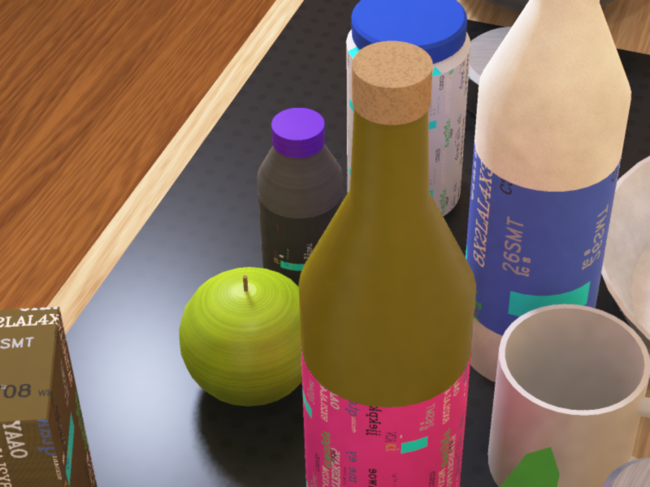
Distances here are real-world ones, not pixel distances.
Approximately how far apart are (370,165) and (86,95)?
1.663 meters

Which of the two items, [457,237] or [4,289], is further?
[4,289]

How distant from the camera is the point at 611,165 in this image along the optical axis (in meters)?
0.686

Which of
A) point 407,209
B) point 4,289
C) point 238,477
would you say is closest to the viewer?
point 407,209

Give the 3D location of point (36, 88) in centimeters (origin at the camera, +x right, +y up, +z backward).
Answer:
(-45.4, 24.4, -213.9)

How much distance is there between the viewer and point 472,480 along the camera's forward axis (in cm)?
73.5

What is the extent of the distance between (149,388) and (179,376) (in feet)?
0.061

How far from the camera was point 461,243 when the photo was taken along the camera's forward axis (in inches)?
34.40

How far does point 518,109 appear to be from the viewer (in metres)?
0.659

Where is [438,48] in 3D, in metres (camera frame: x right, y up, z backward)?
(0.066, 0.114, -0.792)

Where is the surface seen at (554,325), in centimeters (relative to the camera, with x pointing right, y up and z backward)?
(12.2, -4.3, -72.0)

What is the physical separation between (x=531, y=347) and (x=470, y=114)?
289mm

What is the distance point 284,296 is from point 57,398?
0.184 metres

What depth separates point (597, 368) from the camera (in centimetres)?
73.4

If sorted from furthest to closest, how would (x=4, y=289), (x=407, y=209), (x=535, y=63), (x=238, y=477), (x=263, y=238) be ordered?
(x=4, y=289) → (x=263, y=238) → (x=238, y=477) → (x=535, y=63) → (x=407, y=209)

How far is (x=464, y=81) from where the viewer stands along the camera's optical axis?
2.710 feet

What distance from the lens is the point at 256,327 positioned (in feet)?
2.391

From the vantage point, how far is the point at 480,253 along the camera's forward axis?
2.412ft

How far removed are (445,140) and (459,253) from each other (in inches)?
11.09

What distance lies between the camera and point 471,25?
105.8 cm

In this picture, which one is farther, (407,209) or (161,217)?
(161,217)

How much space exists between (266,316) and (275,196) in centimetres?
8.2

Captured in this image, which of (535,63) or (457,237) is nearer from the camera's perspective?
(535,63)
